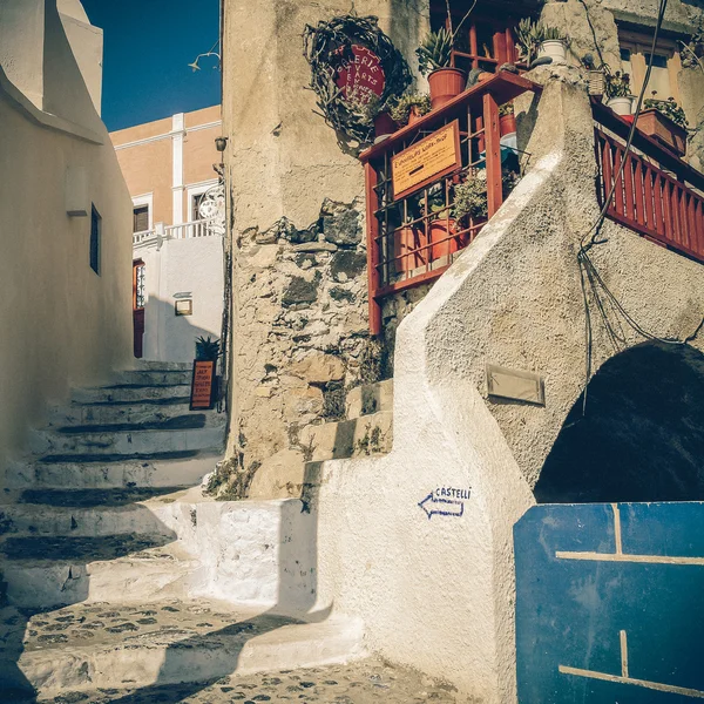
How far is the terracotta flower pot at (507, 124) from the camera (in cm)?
608.6
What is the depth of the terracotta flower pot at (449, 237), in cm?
630.5
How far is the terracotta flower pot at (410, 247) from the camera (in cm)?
664.1
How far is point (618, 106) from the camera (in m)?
7.27
